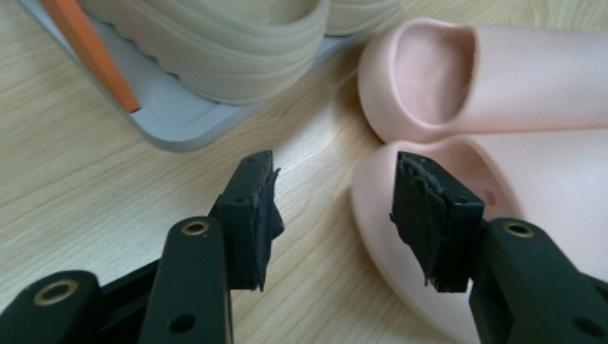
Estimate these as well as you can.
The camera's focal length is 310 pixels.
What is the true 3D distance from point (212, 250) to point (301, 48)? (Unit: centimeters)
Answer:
11.8 centimeters
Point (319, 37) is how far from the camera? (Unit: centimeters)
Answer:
16.2 centimeters
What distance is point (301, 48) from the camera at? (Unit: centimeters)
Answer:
15.3 centimeters
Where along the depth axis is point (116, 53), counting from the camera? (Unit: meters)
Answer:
0.173 meters
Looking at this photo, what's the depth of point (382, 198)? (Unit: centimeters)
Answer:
15.6 centimeters
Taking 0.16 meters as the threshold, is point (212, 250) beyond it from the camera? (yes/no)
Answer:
no
